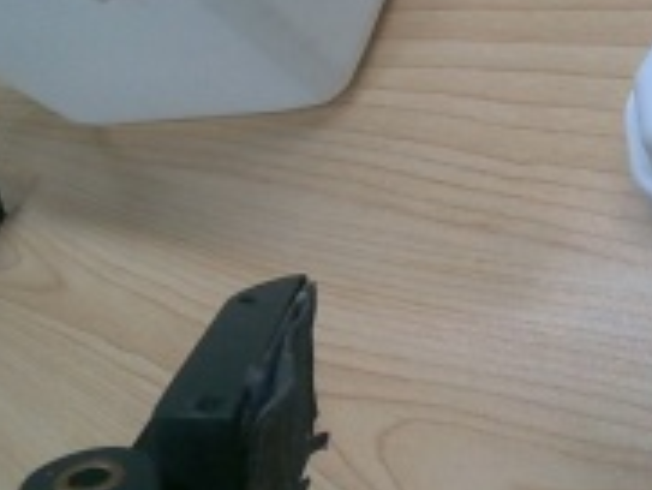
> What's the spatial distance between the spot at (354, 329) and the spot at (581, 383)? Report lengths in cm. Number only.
6.6
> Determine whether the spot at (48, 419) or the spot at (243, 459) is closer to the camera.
spot at (243, 459)
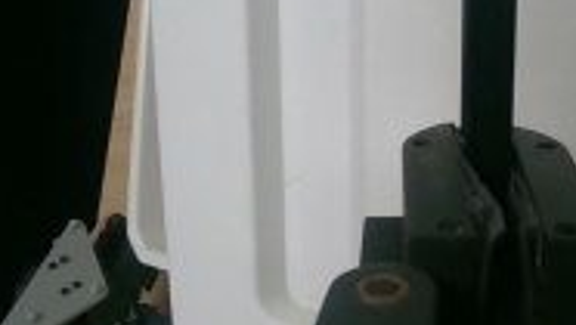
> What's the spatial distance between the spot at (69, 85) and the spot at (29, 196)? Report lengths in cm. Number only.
20.4
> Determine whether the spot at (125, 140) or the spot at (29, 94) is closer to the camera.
spot at (125, 140)
